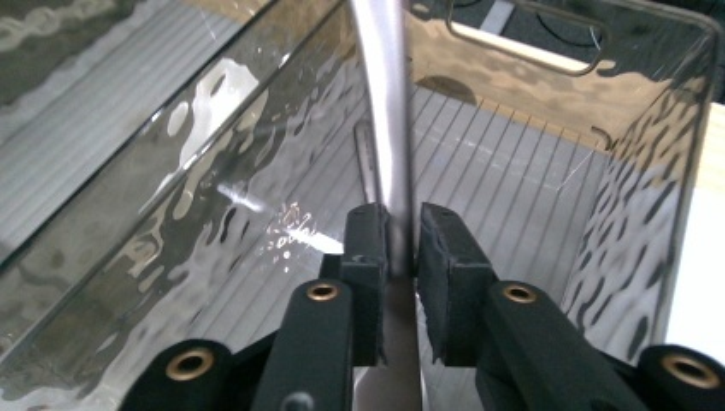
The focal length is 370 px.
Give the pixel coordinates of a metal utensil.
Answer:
(385, 103)

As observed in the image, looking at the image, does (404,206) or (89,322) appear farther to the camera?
(89,322)

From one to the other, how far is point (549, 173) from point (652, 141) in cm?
5.1

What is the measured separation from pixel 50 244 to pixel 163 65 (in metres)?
0.179

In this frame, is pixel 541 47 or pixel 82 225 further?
pixel 541 47

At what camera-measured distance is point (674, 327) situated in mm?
167

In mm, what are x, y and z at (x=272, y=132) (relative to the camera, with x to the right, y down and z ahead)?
(-40, -33, 168)

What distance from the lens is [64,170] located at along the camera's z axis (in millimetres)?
217

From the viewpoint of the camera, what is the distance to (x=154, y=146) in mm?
139

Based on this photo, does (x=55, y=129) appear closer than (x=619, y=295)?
No

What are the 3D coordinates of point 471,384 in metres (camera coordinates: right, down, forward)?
(0.048, 0.078, 0.162)

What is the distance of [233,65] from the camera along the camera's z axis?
0.158m

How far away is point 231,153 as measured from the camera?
0.487 ft

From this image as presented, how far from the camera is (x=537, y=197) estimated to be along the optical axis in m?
0.202

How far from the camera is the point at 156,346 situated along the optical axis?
15.8 centimetres

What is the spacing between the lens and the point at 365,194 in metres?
0.204

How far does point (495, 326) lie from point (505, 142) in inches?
6.93

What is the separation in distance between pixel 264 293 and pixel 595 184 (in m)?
0.188
